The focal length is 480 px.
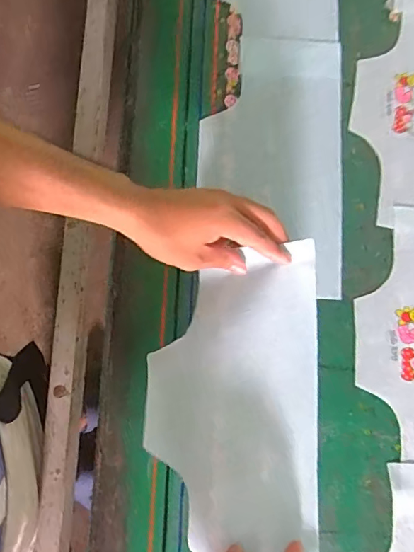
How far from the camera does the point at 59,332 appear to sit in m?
0.527

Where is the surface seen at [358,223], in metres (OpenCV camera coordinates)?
(0.175, -0.059, 0.584)

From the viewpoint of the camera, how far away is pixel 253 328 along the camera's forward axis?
0.481m

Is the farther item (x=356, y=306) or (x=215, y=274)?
(x=356, y=306)

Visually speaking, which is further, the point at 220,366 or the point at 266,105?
the point at 266,105

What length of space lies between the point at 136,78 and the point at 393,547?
1.989ft

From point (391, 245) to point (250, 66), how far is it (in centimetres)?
28.0

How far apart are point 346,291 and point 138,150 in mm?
295

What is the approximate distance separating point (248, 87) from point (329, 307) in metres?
0.291

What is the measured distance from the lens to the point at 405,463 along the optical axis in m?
0.513

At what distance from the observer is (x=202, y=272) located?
0.502 meters

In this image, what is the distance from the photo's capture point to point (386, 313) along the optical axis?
55.5 centimetres

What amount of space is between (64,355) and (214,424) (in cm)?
18.3

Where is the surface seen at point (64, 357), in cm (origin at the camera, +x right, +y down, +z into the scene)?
(-16.1, 9.2, 52.0)

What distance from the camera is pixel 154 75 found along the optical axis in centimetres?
61.4

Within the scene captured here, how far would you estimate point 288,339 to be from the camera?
0.474 m

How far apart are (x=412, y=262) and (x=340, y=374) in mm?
159

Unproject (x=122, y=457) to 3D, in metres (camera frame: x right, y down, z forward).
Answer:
(-0.090, 0.193, 0.486)

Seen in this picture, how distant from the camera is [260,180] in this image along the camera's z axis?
22.88 inches

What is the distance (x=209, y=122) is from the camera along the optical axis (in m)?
0.599

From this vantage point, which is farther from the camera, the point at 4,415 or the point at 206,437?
the point at 206,437

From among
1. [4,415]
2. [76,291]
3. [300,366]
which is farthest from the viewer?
[76,291]

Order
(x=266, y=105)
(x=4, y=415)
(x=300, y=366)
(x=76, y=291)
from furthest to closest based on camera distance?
1. (x=266, y=105)
2. (x=76, y=291)
3. (x=300, y=366)
4. (x=4, y=415)
